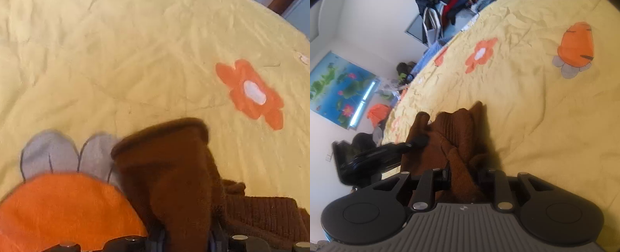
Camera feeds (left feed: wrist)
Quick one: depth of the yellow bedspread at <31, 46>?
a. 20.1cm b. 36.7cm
a.
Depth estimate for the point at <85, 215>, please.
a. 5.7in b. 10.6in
a.
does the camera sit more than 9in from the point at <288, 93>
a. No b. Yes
b.
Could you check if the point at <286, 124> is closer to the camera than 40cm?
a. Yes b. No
a.
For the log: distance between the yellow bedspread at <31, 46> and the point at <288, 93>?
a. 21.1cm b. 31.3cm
b.
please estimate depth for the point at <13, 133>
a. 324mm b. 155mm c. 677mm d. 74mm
b.
